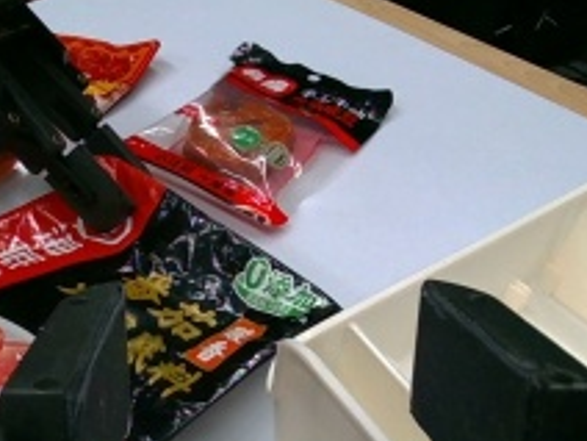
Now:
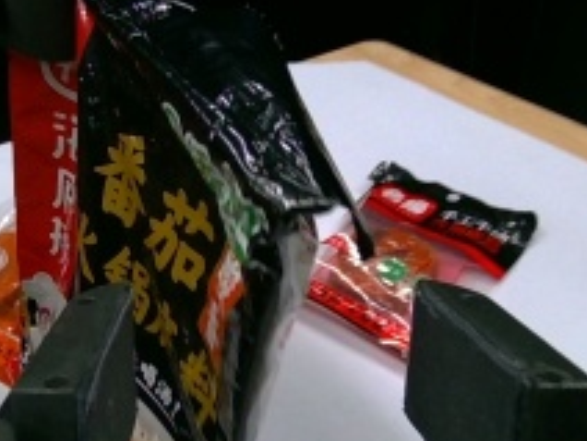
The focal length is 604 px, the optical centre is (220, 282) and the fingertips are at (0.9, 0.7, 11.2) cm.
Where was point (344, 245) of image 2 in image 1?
[197, 114]
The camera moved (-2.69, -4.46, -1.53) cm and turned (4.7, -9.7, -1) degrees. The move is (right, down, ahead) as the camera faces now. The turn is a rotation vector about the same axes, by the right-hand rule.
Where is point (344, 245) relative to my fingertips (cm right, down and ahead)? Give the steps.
In image 1: (197, 114)
Lens distortion: small
Without the rotation = (197, 114) rotated by (-4.7, 9.7, 1) degrees = (302, 166)
Shift in y = 166 − 245 = -79 px
Pixels from centre = 166 − 282 = -116 px
Depth = (focal length × move down − pixels from centre × move ahead) ÷ shift = (604 × (-4.46) − (-116) × (-1.53)) ÷ (-79) = (-2693.84 − 177.48) ÷ (-79) = -2871.32 ÷ (-79) = 36.3 cm
Right of the camera = (x − centre x) × depth ÷ focal length = (344 − 220) × 36.3 ÷ 604 = 7.5 cm
Down from the camera = (y − centre y) × depth ÷ focal length = (245 − 282) × 36.3 ÷ 604 = -2.2 cm
From the fingertips = (right, down, depth) − fingertips = (7.5, -2.2, 36.3) − (0.9, 0.7, 11.2) = (6.6, -2.9, 25.1) cm
Between the fingers? no
